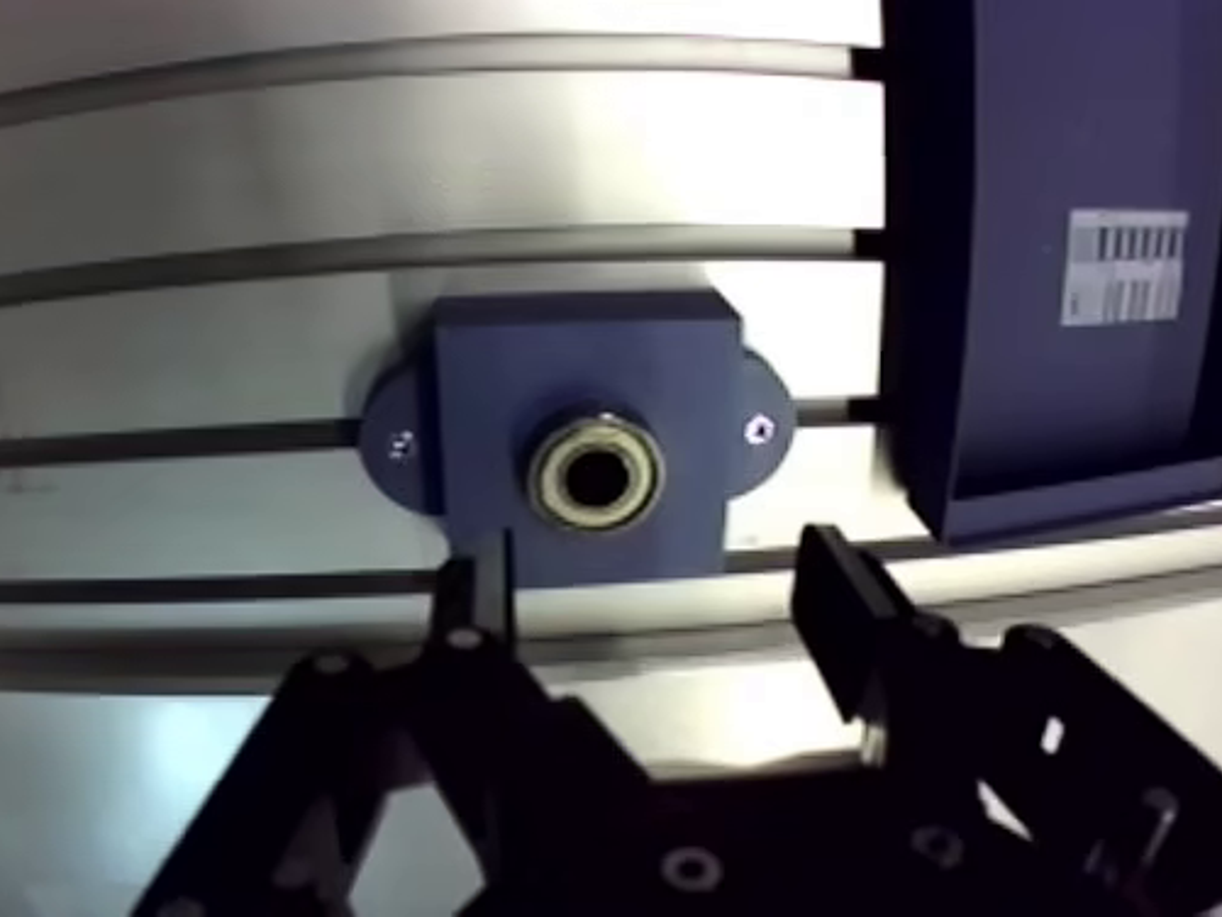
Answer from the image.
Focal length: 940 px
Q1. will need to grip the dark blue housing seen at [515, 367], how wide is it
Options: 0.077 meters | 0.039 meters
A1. 0.077 meters

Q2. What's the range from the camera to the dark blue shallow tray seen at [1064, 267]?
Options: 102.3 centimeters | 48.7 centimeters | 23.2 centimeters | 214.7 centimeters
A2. 23.2 centimeters

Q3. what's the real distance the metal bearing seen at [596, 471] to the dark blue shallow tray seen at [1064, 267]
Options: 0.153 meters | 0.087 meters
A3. 0.153 meters

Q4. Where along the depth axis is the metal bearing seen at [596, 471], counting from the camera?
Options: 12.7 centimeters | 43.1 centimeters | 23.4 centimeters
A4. 23.4 centimeters

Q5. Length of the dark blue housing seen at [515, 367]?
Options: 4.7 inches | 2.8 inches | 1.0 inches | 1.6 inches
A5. 4.7 inches

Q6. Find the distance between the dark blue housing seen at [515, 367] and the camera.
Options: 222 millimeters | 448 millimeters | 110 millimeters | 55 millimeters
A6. 222 millimeters

